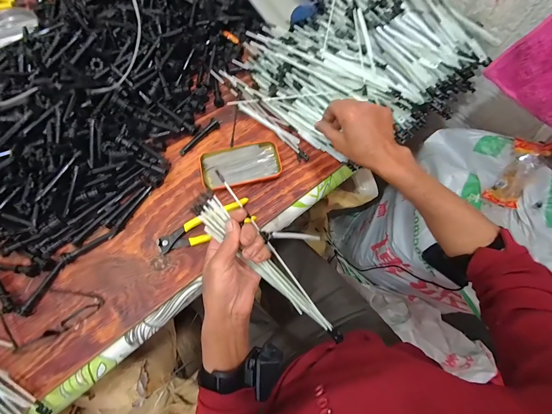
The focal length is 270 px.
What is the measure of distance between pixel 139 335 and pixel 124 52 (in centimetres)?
53.0

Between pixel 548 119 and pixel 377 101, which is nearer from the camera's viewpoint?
pixel 548 119

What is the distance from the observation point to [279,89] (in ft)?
1.785

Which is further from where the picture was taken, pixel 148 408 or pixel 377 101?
pixel 148 408

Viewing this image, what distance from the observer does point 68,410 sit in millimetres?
687

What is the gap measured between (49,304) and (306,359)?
0.438 meters

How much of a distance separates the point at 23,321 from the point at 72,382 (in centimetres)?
12.7

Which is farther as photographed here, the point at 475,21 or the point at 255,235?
the point at 475,21

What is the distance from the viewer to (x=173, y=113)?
1.737ft

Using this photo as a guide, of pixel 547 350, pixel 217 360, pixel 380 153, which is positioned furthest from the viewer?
pixel 380 153

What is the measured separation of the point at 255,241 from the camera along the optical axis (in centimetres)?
34.0

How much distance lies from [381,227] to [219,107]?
574mm

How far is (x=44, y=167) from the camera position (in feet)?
1.561

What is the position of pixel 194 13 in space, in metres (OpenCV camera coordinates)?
(-0.184, -0.439, 0.617)

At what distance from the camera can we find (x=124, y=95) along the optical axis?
0.521 m

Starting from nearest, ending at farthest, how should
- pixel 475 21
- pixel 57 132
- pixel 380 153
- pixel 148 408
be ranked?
pixel 380 153 → pixel 57 132 → pixel 475 21 → pixel 148 408

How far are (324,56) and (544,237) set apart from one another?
553 millimetres

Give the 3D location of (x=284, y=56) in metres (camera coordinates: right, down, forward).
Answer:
(0.017, -0.284, 0.515)

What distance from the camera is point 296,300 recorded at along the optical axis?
0.378 meters

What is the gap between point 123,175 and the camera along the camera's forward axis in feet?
1.654

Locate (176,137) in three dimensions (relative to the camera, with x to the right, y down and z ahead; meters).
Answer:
(-0.197, -0.136, 0.537)

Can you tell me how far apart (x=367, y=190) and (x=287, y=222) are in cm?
32.5

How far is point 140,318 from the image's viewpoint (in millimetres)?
443
